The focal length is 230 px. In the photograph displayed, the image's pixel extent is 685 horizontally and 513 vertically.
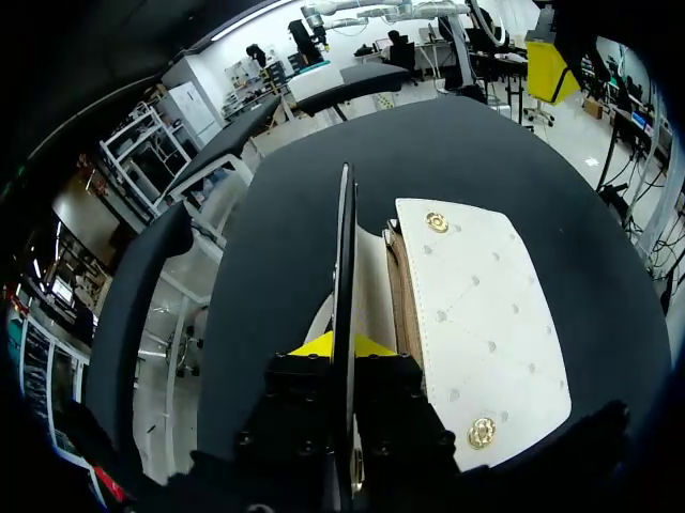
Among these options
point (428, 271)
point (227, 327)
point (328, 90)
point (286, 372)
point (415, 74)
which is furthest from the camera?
point (415, 74)

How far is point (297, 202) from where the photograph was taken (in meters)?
0.418

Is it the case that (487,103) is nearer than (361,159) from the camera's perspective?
No

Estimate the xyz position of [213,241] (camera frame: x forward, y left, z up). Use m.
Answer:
(1.074, 0.688, 0.071)

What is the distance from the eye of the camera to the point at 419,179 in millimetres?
337

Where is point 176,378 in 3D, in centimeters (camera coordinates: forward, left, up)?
(121.3, 130.2, -97.9)

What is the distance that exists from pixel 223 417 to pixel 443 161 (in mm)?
521

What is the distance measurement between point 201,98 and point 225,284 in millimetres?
5309

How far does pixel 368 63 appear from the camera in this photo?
1.590m

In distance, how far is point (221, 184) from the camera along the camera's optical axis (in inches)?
128.36

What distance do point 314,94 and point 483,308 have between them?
4.808ft

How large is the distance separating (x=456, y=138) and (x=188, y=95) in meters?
5.141

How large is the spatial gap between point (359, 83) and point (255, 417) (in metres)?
1.459

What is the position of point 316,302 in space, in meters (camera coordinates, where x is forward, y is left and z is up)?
(0.271, 0.032, -0.060)

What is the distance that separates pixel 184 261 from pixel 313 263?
99.92 inches

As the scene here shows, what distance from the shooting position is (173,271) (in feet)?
6.929

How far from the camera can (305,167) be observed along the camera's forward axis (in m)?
0.498

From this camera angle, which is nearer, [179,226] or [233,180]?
[179,226]

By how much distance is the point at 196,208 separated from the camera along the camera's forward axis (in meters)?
1.517

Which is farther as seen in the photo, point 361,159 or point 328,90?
point 328,90

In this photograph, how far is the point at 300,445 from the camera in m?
0.047

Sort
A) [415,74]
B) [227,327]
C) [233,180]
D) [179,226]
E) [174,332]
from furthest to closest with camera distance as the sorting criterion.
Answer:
[415,74] > [233,180] > [174,332] > [179,226] > [227,327]

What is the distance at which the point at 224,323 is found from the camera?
30.5cm
